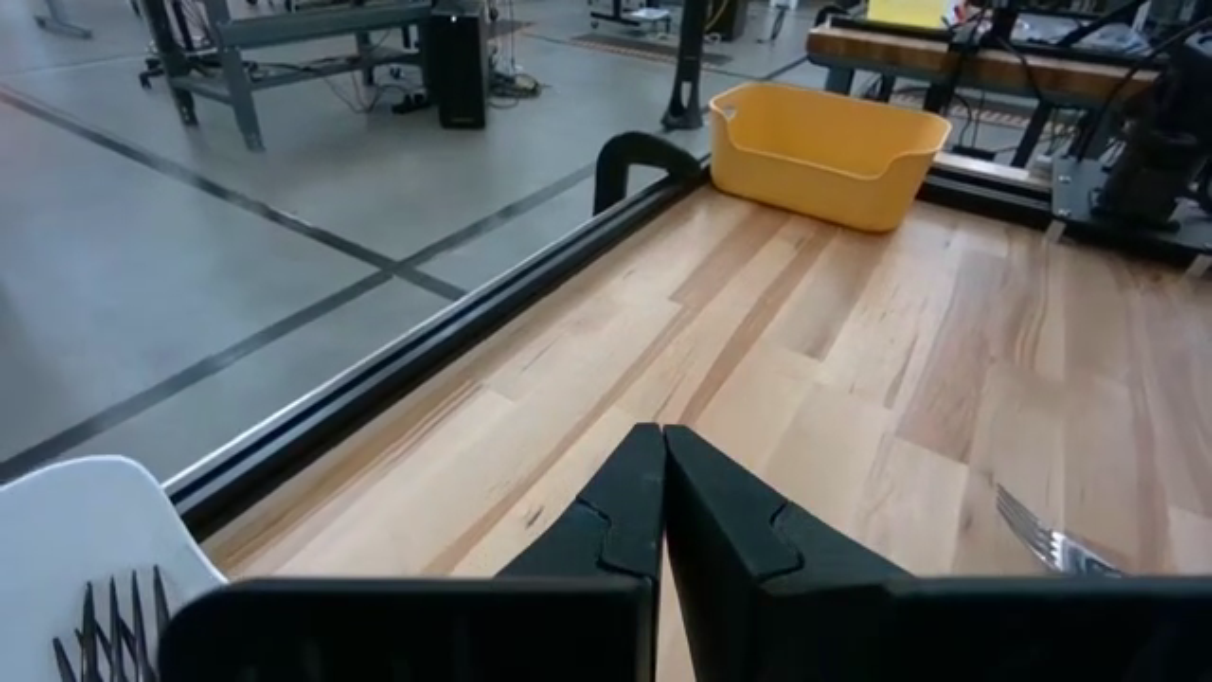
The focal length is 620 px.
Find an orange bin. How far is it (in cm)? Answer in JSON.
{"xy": [777, 131], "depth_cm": 66.3}
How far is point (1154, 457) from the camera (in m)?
0.333
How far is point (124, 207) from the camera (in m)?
2.465
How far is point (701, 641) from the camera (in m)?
0.079
